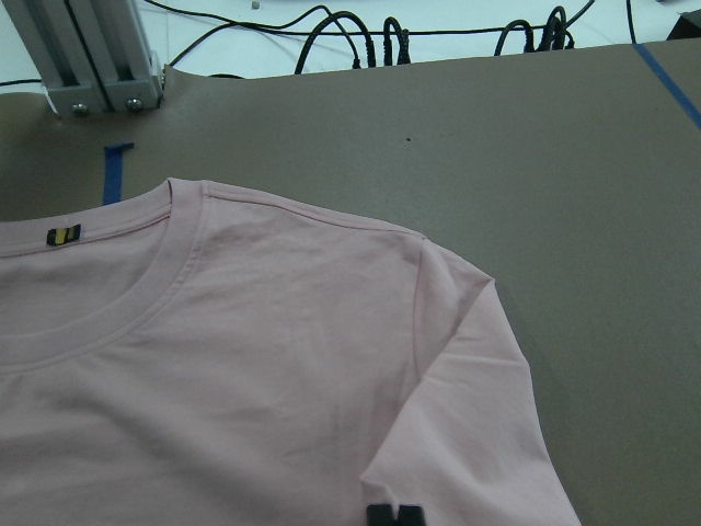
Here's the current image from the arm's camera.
1. Is it the surface at (41, 332) or the surface at (461, 153) that's farther from the camera? Answer in a sentence.
As for the surface at (41, 332) and the surface at (461, 153), the farther away is the surface at (461, 153).
2. What's the range from the camera to the surface at (307, 433) in millimeters? Answer in a sentence.
Relative to the camera, the surface at (307, 433) sits at a depth of 228 millimeters.
3. What's the depth to the surface at (634, 229) in millimeters? Answer in a sentence.
Along the camera's viewing axis, the surface at (634, 229) is 305 millimeters out.
4. How far is the surface at (651, 102) from me, looking through this camera in millimeters? Answer in a sentence.
The camera's distance to the surface at (651, 102) comes out to 373 millimeters.
